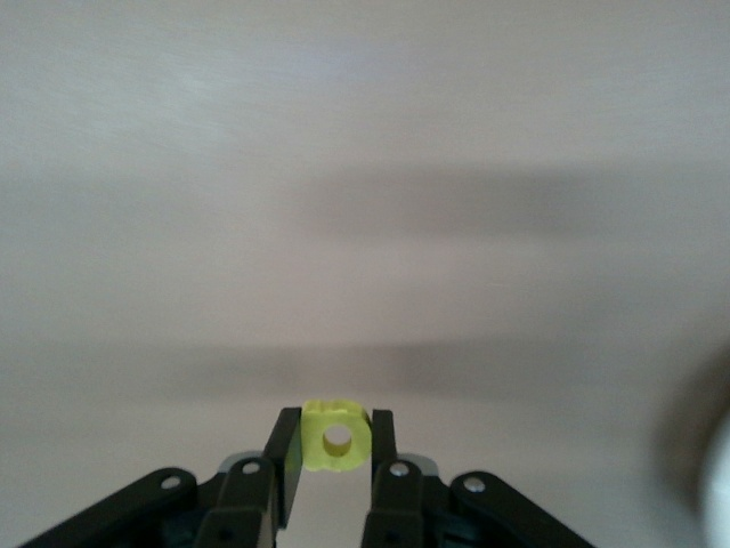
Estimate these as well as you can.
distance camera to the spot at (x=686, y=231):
20.7 cm
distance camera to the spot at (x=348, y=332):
22.3 cm
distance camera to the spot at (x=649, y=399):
23.1 cm
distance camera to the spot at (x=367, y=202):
20.5 cm
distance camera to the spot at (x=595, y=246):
20.9 cm
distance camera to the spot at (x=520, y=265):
21.3 cm
